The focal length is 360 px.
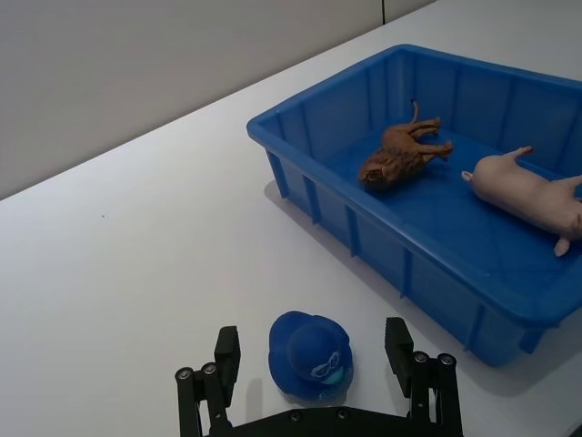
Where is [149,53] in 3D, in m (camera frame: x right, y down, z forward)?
(-0.176, -0.197, 0.438)

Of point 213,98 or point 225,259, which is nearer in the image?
point 225,259

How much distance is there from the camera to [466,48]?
46.2cm

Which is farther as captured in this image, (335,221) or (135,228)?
(135,228)

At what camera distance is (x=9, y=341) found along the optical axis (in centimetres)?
26.5

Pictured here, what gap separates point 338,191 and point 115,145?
1.254 ft

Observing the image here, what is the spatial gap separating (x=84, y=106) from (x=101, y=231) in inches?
7.34

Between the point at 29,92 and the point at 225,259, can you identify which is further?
the point at 29,92

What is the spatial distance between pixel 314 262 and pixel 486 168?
136mm

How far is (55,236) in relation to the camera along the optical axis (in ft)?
1.138

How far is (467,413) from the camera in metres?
0.175

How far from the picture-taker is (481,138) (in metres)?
0.304

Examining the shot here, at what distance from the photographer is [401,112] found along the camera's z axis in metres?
0.362

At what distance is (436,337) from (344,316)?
0.180ft

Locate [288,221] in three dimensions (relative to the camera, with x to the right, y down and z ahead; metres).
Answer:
(-0.003, 0.007, 0.297)

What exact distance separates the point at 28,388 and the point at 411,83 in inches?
15.22

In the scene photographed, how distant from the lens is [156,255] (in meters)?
0.301

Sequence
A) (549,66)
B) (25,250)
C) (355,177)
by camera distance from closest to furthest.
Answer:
(355,177)
(25,250)
(549,66)

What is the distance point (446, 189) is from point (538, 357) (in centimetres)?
13.3

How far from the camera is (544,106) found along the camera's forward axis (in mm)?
248

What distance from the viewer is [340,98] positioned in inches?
12.40

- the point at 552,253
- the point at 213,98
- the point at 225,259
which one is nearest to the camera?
the point at 552,253

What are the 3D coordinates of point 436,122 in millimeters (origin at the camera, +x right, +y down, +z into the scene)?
(122, -77, 302)
